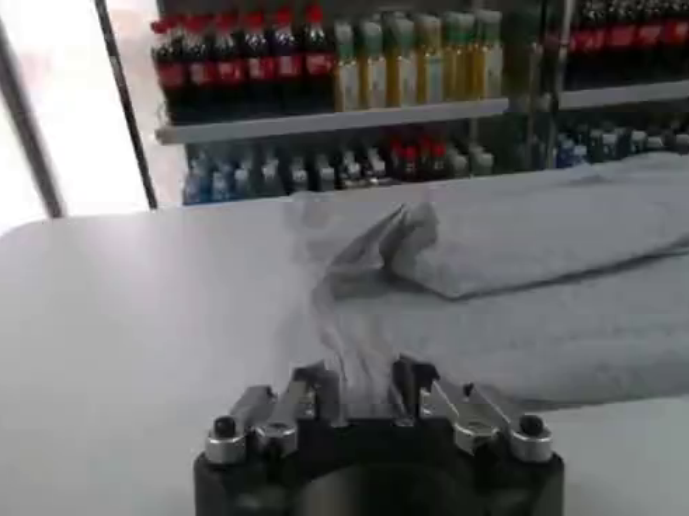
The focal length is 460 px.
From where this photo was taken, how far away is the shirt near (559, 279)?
30.2 cm from the camera.
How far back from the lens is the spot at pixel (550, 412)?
Approximately 20.8 cm.
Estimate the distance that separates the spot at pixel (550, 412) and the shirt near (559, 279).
approx 11.9 cm
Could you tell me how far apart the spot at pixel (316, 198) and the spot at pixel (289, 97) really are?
Around 80.2 cm, point to point.
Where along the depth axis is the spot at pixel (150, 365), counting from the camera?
The depth is 25.1 cm.
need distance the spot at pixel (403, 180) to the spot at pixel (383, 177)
About 5.6 cm apart.
